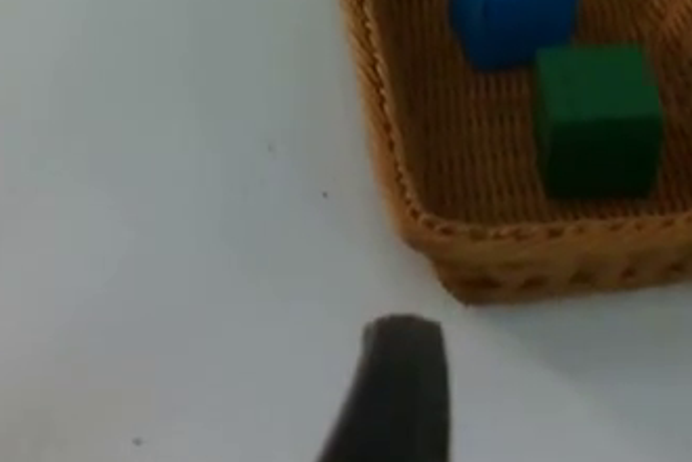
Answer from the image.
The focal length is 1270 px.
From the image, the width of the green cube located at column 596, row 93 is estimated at 5.4 centimeters.
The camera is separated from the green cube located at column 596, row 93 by 55.9 centimeters.
